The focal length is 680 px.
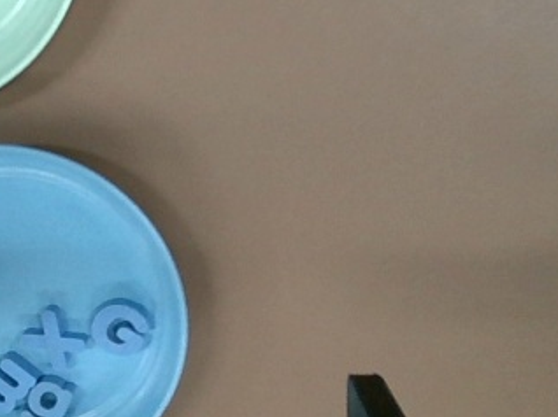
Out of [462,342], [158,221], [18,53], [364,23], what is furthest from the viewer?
[462,342]

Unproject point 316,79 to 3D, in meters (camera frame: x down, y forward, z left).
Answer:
(-0.069, 0.364, -0.020)

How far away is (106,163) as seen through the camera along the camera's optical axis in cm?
37.1

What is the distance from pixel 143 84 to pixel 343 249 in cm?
14.4

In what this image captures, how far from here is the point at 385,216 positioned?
38.6 centimetres

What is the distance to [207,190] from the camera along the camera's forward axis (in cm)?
37.7

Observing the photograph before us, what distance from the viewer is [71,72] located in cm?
35.6

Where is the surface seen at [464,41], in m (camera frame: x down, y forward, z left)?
(-0.088, 0.363, -0.097)

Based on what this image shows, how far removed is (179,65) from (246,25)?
0.04 metres

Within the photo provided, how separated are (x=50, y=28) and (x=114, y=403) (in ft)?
0.71

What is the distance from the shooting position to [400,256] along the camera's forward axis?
39.3cm

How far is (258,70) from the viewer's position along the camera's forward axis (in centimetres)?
36.1

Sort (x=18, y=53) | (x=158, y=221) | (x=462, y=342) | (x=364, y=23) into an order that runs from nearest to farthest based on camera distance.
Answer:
(x=18, y=53)
(x=364, y=23)
(x=158, y=221)
(x=462, y=342)

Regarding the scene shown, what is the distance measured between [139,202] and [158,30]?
0.316 feet

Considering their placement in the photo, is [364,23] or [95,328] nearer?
[364,23]

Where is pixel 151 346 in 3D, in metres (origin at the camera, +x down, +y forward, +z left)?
(0.078, 0.391, 0.073)

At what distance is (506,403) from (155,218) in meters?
0.23

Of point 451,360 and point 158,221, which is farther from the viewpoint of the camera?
point 451,360

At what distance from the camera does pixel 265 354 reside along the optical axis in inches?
15.96

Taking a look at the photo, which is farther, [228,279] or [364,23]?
[228,279]

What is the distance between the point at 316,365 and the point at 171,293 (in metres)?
0.10

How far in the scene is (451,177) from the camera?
0.38 metres

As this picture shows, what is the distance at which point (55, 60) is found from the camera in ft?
1.16
